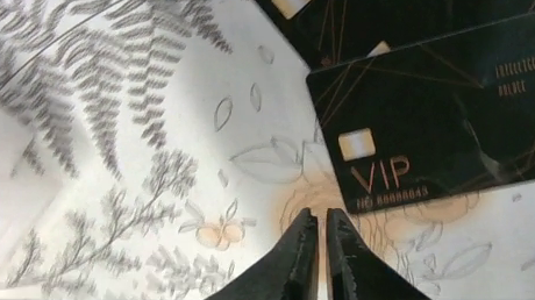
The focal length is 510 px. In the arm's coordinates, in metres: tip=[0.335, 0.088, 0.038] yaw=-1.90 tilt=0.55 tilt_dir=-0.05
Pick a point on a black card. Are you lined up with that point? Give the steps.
Black card: at (458, 114)
Where the gripper would land: (336, 183)
Error right in the image ~ 0.040 m
Error up in the image ~ 0.026 m
Image right, in the arm's axes = (cos(yaw), sin(yaw)) = (cos(-1.90), sin(-1.90)) = (-0.323, -0.946)
Image up, in the arm's axes = (-sin(yaw), cos(yaw)) = (0.946, -0.323)
Move = error right * image right + error up * image up = 0.040 * (-0.323, -0.946) + 0.026 * (0.946, -0.323) = (0.012, -0.046) m
Target = tip + move = (0.335, 0.088) + (0.012, -0.046) = (0.347, 0.042) m
Length of the move = sqrt(0.012**2 + (-0.046)**2) = 0.048 m
Lined up (within 0.02 m)? 0.048 >= 0.02, so no
